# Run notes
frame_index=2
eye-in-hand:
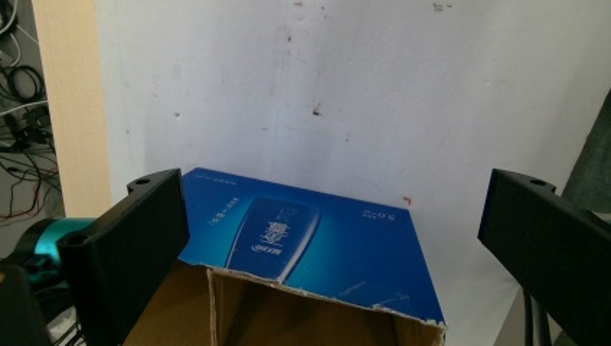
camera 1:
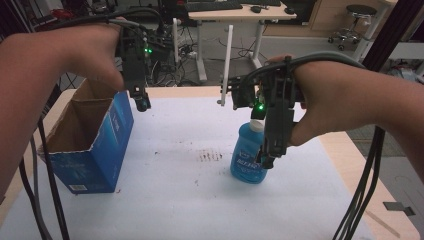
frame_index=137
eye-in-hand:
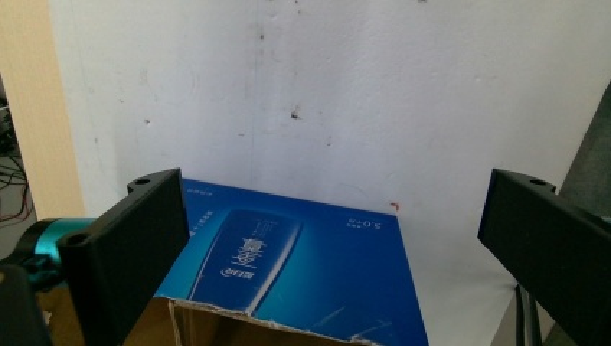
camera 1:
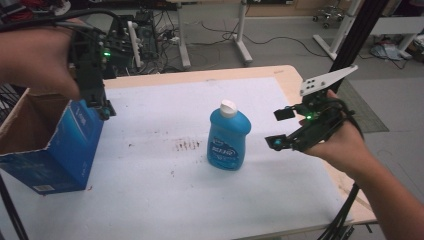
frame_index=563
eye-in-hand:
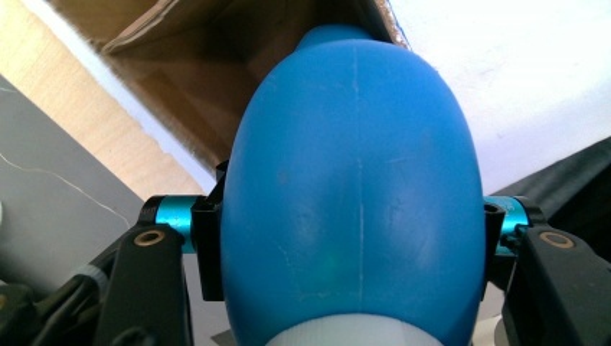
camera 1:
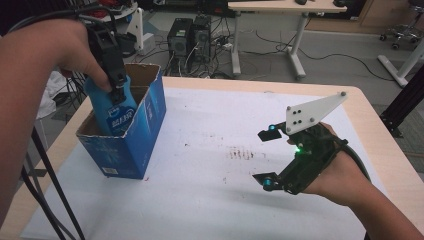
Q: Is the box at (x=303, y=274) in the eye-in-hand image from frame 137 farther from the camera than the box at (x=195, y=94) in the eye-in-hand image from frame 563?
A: Yep
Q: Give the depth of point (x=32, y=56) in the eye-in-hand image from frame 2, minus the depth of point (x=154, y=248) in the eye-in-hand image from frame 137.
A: 0.95 metres
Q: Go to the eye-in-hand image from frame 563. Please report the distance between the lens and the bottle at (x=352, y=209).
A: Approximately 0.06 metres
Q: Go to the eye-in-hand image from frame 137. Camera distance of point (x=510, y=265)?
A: Approximately 0.09 metres
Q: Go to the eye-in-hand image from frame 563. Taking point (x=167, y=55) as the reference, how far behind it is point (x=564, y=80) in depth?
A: Approximately 0.11 metres
